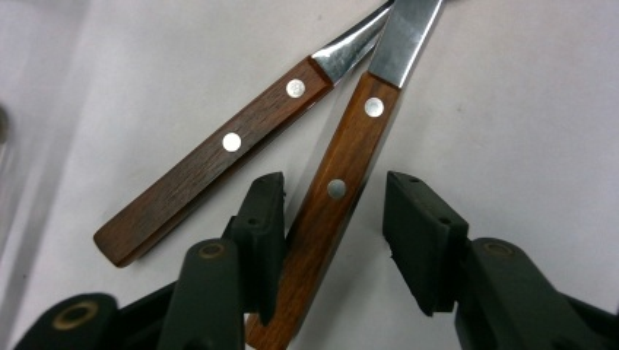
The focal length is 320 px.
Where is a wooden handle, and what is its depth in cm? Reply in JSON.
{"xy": [127, 236], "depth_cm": 10.8}
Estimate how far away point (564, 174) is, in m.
0.104
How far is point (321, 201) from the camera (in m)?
0.101
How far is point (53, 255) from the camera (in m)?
0.121
